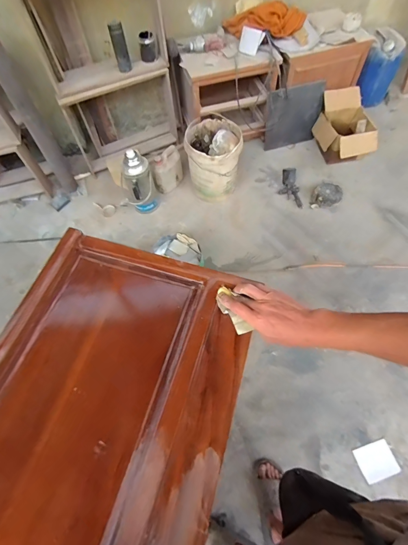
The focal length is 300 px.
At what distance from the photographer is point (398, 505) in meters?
0.45

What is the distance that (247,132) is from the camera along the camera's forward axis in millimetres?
1834

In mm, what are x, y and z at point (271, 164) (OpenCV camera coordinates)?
(419, -665, 1868)

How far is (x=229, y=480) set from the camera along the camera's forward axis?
111.3 cm

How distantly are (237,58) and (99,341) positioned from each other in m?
1.65

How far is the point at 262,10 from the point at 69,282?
5.772ft

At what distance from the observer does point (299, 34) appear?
5.341 ft

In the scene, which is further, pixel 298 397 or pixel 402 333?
pixel 298 397

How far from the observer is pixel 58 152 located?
1634 millimetres

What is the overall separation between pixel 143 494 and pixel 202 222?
138.3cm

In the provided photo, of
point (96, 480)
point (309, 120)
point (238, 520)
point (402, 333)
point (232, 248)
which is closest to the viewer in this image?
point (402, 333)

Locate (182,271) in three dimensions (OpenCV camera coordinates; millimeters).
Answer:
(-41, -2, 593)

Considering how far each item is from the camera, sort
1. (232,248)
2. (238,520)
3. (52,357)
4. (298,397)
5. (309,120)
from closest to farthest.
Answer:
(52,357)
(238,520)
(298,397)
(232,248)
(309,120)

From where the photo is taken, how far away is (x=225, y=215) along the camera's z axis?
1.68 meters

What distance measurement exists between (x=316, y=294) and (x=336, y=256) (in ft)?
0.79

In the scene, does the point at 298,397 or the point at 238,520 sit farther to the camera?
the point at 298,397

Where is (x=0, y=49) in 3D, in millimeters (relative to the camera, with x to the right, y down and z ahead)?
(-810, -884, 1203)

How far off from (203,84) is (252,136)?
433 millimetres

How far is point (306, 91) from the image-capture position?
5.595 ft

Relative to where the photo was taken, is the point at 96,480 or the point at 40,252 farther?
the point at 40,252

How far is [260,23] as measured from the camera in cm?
156.2

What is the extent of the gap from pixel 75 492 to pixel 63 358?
0.20 meters

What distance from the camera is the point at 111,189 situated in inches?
70.86
